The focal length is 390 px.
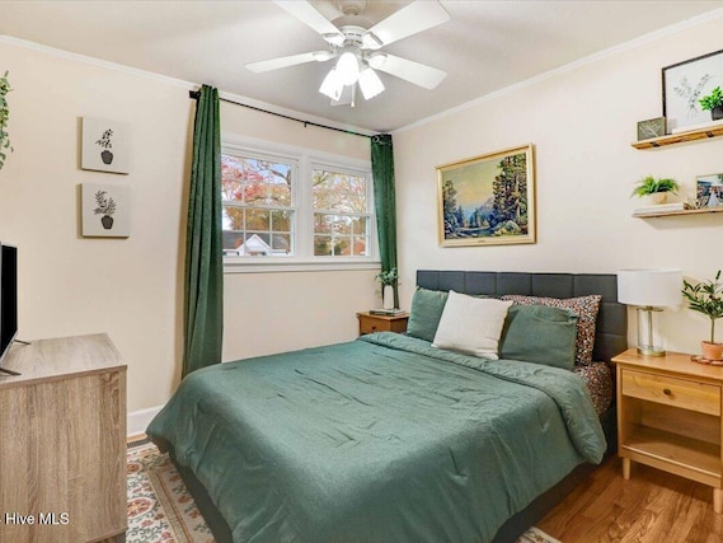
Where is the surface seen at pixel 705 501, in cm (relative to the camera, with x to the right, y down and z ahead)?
(179, 119, 204)

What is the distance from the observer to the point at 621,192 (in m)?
2.65

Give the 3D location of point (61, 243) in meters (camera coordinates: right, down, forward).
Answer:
(-2.03, -0.19, 2.64)

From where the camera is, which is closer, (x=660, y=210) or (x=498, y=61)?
(x=660, y=210)

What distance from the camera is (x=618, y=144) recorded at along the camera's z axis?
2.66 metres

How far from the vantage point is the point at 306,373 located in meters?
2.31

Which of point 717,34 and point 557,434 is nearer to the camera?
point 557,434

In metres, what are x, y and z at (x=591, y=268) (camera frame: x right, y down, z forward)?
(1.65, -0.02, 2.82)

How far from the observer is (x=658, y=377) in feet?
7.04

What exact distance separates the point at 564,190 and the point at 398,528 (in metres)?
2.64

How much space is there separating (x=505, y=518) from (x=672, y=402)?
4.20ft

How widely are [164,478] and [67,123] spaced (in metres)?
2.40

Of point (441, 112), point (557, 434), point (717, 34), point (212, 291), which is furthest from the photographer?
point (441, 112)

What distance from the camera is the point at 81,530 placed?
4.89ft

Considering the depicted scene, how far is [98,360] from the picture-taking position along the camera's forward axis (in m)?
1.64

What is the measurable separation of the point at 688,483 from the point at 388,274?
2775 mm

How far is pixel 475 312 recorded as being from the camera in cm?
272

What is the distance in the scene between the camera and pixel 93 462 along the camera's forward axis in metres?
1.51

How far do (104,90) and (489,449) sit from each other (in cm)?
332

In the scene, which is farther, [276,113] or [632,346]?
[276,113]

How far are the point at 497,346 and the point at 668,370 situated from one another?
0.90m

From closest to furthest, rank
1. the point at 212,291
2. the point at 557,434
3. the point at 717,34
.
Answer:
1. the point at 557,434
2. the point at 717,34
3. the point at 212,291

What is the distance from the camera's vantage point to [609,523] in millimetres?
1873
